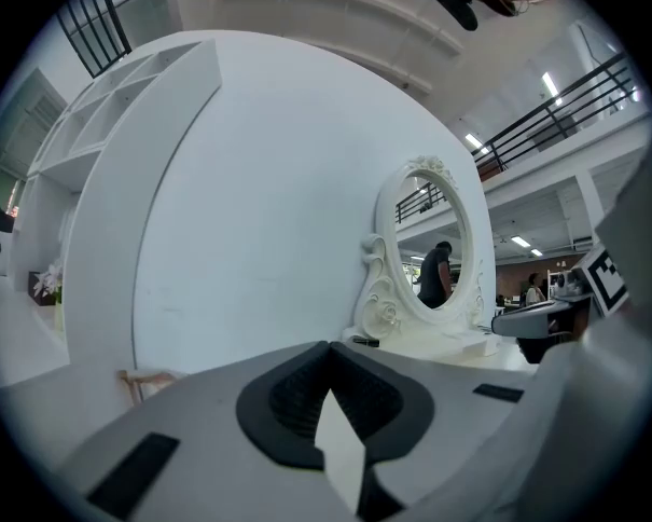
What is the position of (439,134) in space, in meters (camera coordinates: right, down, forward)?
(0.750, -0.842, 0.777)

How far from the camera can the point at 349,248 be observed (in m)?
0.508

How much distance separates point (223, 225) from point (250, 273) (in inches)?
6.43

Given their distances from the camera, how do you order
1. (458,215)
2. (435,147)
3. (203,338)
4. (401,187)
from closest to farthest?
(203,338) → (401,187) → (458,215) → (435,147)

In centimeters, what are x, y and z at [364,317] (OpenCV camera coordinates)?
(11.0, 16.2, 44.2)

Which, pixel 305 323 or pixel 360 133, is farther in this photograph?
pixel 360 133

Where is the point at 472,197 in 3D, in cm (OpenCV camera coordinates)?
(89.8, -38.6, 75.3)

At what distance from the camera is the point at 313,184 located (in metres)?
0.504

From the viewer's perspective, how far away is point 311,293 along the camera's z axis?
0.462m

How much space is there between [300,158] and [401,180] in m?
0.374

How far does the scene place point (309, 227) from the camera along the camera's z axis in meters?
0.485

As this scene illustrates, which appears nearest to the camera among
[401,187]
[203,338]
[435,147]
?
[203,338]

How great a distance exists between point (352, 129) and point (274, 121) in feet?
1.076

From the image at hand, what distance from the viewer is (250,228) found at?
0.443 metres

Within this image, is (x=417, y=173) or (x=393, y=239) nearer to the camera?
(x=393, y=239)

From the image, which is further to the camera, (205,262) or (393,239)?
(393,239)

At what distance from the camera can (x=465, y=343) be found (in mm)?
415

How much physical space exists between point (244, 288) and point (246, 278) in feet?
0.090

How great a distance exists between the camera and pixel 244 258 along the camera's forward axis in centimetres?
42.9

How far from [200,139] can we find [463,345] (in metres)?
1.167

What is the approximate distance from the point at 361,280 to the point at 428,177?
1.895 ft

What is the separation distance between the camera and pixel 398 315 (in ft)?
1.538

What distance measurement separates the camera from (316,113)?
548mm
